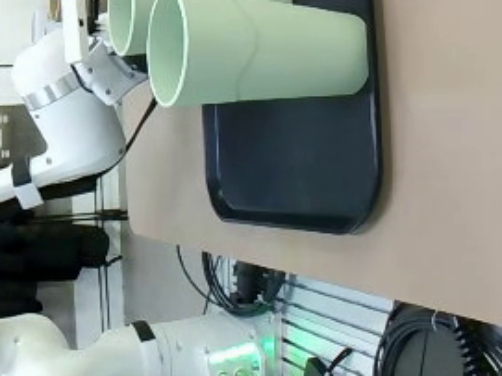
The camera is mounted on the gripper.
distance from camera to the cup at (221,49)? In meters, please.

The camera is 0.441 m from the cup at (221,49).

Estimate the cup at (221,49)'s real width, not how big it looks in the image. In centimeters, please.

7.3 cm or so.

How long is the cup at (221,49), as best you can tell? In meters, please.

Probably 0.171 m.

